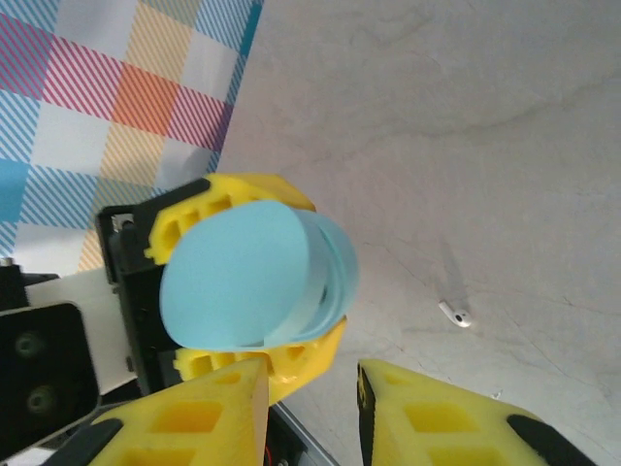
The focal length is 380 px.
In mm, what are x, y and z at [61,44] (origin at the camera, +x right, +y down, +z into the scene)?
(-325, -253, 502)

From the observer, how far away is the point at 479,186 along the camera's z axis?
0.329 metres

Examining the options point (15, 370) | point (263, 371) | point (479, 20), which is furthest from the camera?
point (479, 20)

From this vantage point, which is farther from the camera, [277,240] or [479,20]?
[479,20]

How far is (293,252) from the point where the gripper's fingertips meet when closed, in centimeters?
3.1

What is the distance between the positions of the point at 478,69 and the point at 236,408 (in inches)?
14.44

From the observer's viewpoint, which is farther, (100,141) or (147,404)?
(100,141)

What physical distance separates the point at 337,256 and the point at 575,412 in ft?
0.879

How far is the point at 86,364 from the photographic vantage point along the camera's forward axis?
0.135 m

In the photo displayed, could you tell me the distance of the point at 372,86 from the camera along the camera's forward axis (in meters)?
0.425

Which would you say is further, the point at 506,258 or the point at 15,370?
the point at 506,258

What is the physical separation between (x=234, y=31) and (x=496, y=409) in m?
0.707

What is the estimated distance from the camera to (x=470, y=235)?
330mm

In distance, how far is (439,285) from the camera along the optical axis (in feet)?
1.134

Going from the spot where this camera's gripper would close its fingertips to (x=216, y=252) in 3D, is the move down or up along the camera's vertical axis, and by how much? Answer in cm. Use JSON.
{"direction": "up", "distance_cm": 3.0}

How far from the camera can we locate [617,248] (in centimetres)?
25.8

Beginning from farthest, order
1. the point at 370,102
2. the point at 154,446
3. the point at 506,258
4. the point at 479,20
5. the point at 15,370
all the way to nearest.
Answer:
the point at 370,102, the point at 479,20, the point at 506,258, the point at 15,370, the point at 154,446

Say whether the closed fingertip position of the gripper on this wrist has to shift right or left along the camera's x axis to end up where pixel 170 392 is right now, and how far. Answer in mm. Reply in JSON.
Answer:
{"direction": "left", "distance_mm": 27}

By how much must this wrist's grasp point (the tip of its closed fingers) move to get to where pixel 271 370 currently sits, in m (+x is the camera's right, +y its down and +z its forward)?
(-0.013, 0.010, 0.035)

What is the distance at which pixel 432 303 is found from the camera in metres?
0.348

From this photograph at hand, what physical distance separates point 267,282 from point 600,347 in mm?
274

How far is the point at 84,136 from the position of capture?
55.4 cm

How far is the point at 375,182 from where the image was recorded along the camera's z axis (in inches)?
16.06

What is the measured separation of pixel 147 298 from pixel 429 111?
1.043 ft

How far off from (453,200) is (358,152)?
0.128m

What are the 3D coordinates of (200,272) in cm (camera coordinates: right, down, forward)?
(-3.0, 1.1, 11.0)

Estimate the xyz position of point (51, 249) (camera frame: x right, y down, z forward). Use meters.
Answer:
(-0.387, 0.024, 0.576)
